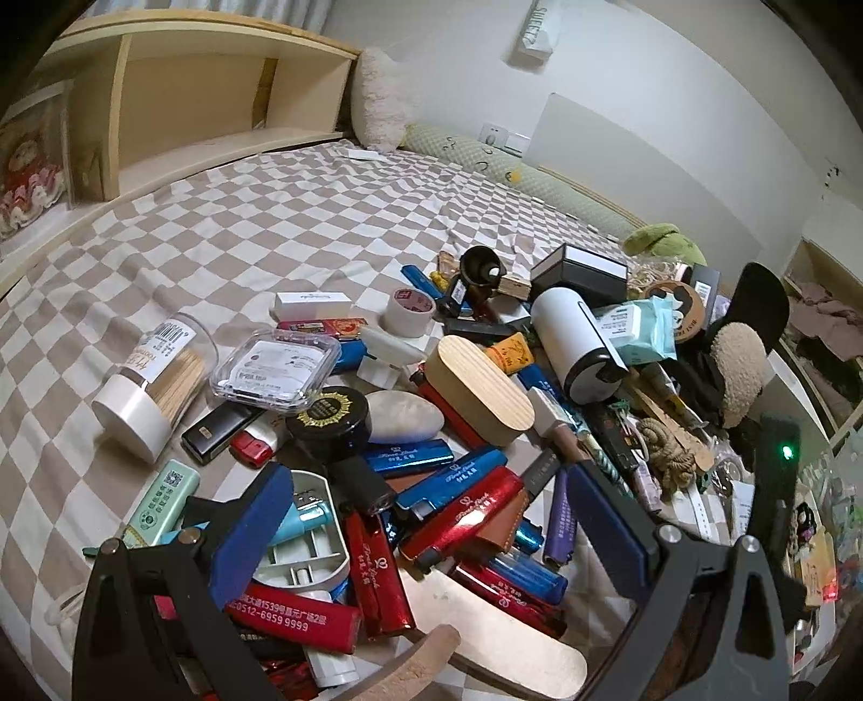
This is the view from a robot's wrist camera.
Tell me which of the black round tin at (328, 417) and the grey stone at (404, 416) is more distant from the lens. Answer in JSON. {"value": "grey stone"}
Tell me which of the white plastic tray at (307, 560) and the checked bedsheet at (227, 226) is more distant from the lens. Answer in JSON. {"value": "checked bedsheet"}
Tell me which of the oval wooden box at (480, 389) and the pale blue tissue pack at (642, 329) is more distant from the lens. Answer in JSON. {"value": "pale blue tissue pack"}
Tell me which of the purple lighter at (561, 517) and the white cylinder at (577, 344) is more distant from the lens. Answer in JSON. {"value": "white cylinder"}
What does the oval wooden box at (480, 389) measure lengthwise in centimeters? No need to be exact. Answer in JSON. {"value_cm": 9}
